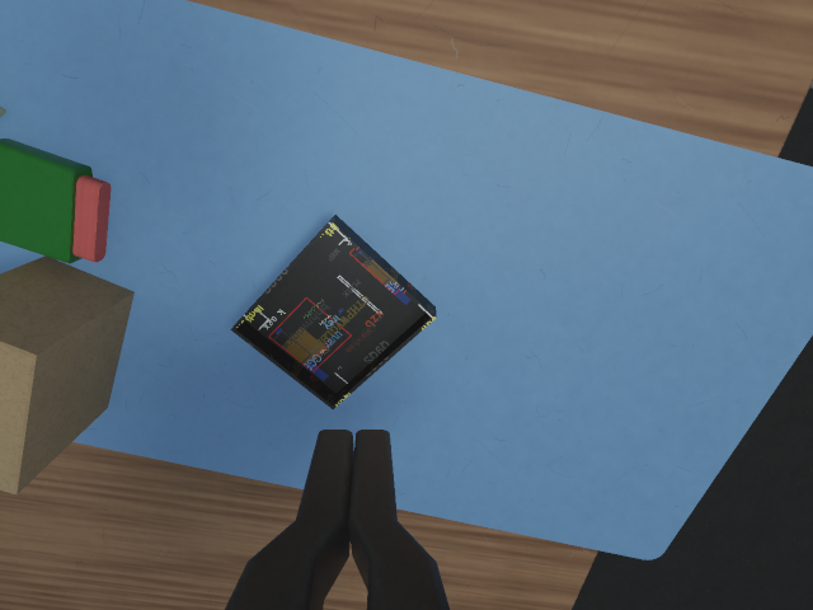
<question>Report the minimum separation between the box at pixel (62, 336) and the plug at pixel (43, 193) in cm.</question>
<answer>0.5</answer>
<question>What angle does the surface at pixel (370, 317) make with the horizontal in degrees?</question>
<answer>0</answer>
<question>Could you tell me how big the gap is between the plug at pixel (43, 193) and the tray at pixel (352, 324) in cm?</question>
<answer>6.1</answer>
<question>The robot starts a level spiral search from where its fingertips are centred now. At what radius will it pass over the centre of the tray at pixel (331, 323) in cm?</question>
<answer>2.2</answer>
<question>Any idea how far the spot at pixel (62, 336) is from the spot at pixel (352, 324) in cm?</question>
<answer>10.8</answer>
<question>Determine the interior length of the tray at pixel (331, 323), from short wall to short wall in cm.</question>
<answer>6.4</answer>
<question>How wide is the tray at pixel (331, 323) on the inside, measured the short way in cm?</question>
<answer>5.6</answer>
